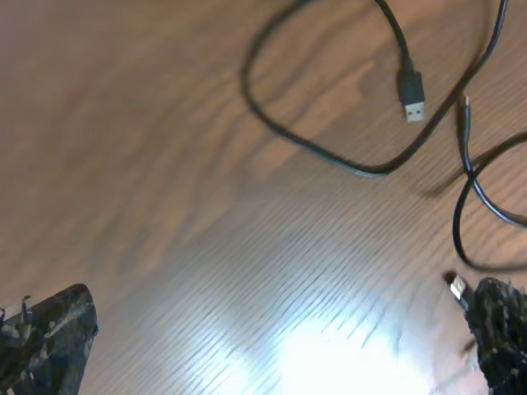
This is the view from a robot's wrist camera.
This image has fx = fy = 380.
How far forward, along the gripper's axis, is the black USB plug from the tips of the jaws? 8.0 inches.
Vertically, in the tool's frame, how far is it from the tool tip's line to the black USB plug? 1.2 inches up.
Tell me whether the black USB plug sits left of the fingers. No.
